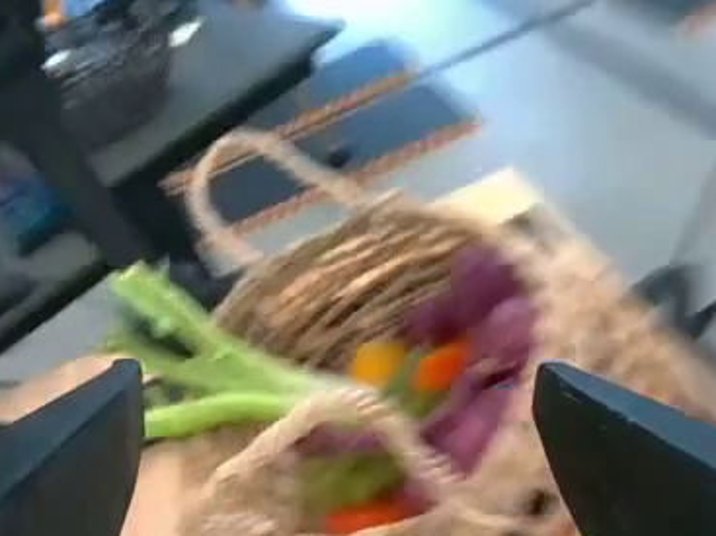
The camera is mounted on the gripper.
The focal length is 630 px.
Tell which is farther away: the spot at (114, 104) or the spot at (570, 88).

the spot at (570, 88)

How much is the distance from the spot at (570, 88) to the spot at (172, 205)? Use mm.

1858 mm

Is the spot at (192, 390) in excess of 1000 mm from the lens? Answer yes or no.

no

